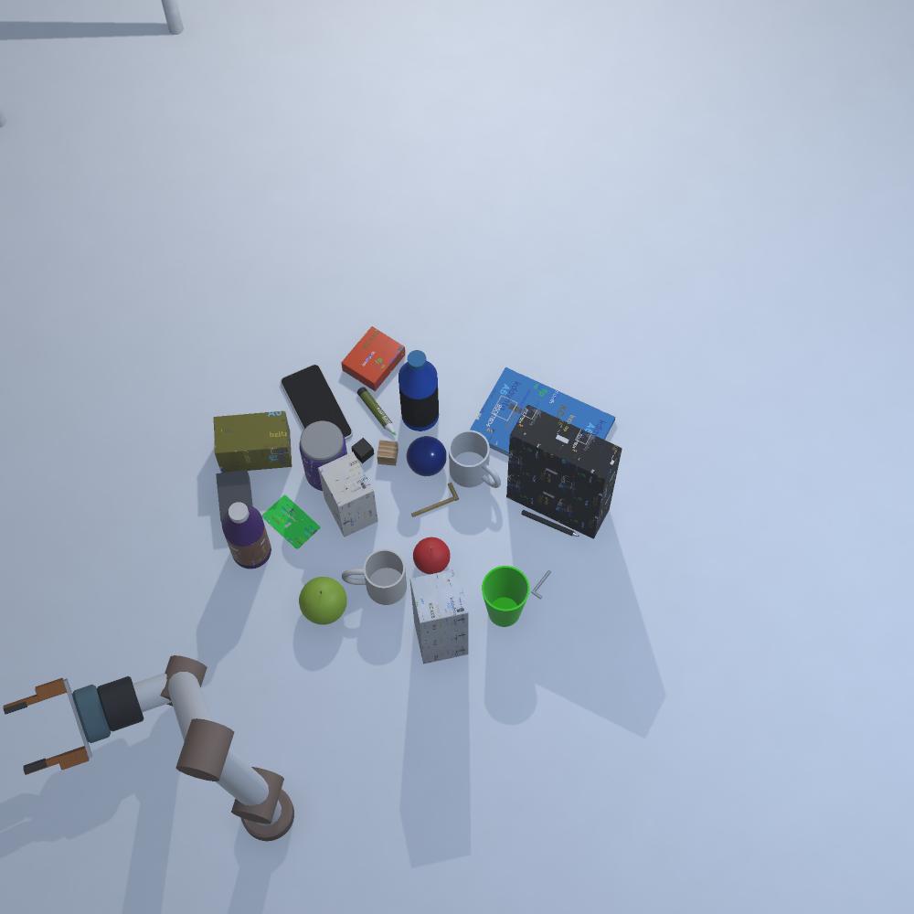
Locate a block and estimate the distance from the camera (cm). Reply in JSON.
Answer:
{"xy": [363, 450], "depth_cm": 261.7}

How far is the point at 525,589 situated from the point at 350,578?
0.283m

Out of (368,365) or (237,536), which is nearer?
(237,536)

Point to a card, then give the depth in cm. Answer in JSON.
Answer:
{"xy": [291, 522], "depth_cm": 259.1}

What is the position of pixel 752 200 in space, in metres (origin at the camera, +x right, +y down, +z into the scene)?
(0.533, -0.462, 2.848)

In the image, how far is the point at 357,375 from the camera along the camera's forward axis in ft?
8.794

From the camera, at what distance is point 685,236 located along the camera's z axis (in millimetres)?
2818

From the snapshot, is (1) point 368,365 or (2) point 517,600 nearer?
(2) point 517,600

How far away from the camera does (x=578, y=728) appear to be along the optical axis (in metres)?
2.445

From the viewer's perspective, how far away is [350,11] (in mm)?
3035

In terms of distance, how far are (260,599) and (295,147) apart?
0.877 meters

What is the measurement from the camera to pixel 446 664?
2.490 metres

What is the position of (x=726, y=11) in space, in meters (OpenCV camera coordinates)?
(0.516, -0.854, 3.029)

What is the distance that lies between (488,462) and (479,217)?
0.506 metres

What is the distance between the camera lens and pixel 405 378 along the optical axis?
8.287 feet

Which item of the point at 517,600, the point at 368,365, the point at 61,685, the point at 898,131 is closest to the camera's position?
the point at 61,685

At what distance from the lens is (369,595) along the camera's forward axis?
8.301 feet

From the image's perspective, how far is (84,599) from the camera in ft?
8.330

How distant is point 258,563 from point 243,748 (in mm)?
298
